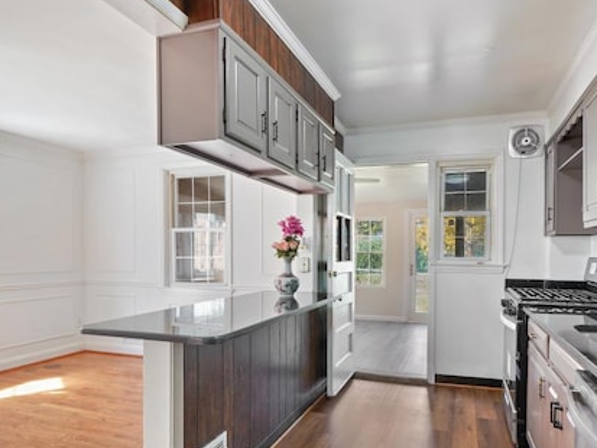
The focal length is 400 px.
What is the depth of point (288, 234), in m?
3.04
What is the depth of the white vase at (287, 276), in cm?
306.1
